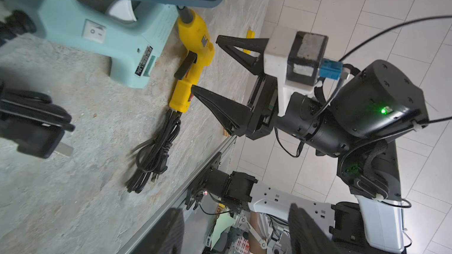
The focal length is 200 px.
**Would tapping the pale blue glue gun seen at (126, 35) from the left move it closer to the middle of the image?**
yes

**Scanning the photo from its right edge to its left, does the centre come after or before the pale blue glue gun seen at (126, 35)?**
before

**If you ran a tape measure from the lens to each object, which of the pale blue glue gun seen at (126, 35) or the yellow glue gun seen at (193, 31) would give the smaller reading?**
the pale blue glue gun

